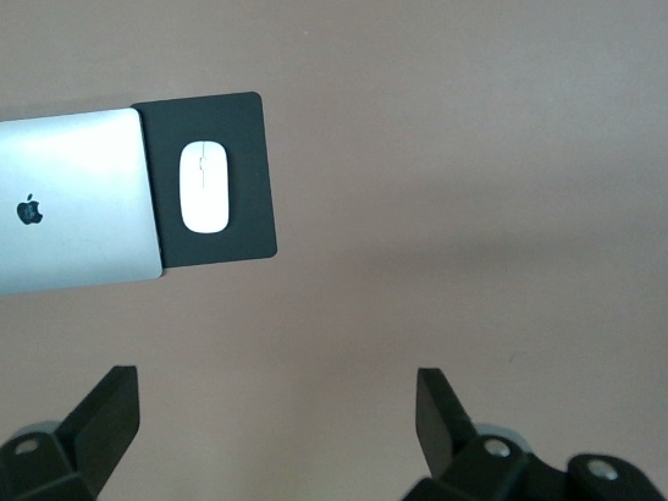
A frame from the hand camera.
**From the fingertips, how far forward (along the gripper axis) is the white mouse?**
41.8 centimetres

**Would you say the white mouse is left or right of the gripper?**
Left

